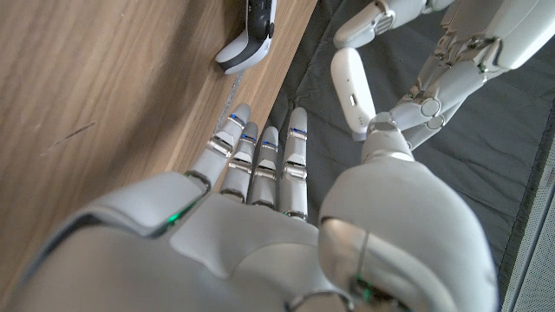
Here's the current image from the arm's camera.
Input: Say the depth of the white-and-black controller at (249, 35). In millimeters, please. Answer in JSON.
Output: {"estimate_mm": 255}
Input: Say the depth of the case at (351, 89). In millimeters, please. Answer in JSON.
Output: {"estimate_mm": 133}
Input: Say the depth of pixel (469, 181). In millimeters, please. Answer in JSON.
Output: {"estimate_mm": 581}
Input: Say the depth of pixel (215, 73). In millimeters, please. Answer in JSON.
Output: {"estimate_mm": 272}
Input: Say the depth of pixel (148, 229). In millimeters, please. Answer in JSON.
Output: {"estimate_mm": 60}
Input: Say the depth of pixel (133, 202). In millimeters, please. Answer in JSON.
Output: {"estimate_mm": 64}
